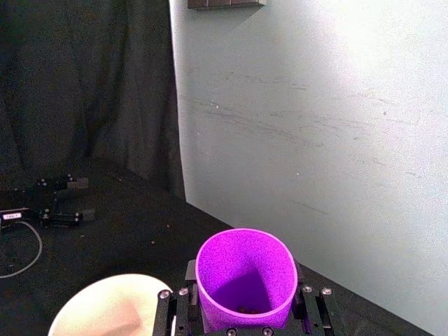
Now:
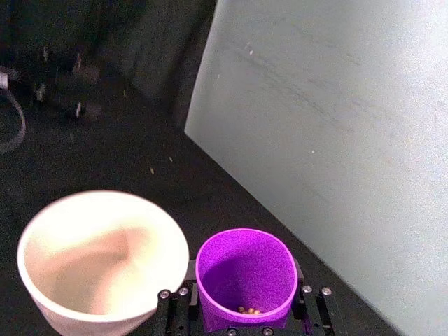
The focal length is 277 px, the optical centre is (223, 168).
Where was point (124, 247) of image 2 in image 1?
[135, 317]
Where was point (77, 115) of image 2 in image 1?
[77, 221]
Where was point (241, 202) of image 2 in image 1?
hidden
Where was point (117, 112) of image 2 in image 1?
[116, 199]
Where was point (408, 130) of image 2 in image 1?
[367, 130]
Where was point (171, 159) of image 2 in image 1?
[168, 226]
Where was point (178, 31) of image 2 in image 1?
[151, 111]
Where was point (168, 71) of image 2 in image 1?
[154, 145]
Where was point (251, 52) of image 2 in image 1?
[217, 107]
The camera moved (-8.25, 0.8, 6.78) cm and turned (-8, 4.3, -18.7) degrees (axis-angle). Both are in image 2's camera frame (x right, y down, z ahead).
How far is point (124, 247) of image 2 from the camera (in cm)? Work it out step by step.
Match in image 1: (135, 317)
Lens distortion: small
Without the rotation = (135, 317) rotated by (8, -4.3, 18.7) degrees = (81, 237)
Parallax in x = 81 - 124 = -43 px
Pixels from centre = 81 - 223 = -142 px
Depth = (focal length * move right - pixels from centre * move ahead) / parallax = (277 * (-8.25) - (-142) * 6.78) / (-43) = (-2285.25 - (-962.76)) / (-43) = -1322.49 / (-43) = 30.8 cm
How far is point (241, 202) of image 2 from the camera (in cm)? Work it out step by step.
Match in image 1: hidden, so can't triangulate
Depth by eye ~ 48.5 cm
